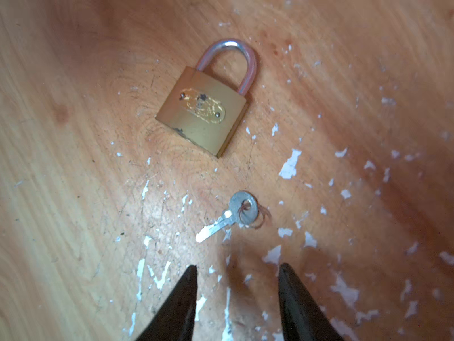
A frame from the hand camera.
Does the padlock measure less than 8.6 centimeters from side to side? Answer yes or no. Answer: Yes.
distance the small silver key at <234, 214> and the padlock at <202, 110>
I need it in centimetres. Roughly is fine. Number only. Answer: 6
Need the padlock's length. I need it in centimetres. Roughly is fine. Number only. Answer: 7
